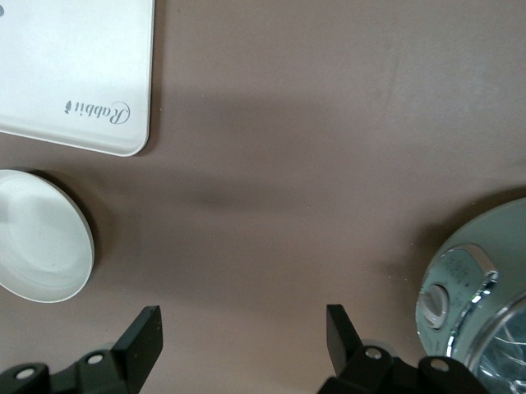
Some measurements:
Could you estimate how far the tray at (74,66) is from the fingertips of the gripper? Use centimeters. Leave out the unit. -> 36.5
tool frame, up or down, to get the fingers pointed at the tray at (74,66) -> up
